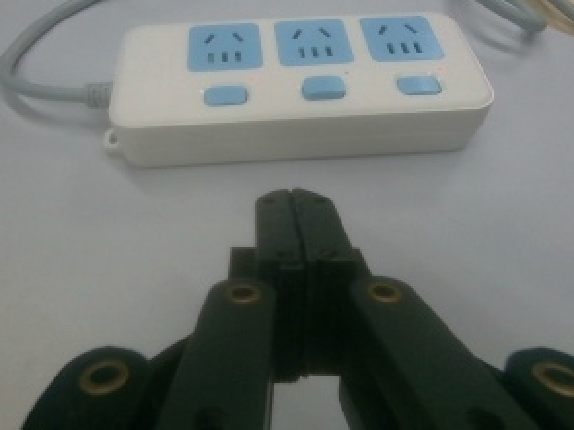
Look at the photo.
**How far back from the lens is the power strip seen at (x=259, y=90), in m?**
0.186 m

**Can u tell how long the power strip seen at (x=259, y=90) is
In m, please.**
0.166 m

